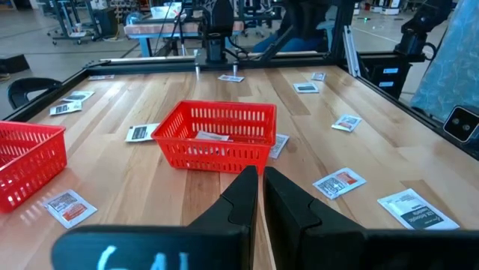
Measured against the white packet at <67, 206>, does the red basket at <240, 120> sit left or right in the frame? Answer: Right.
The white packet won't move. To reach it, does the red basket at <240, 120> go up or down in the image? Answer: Down.
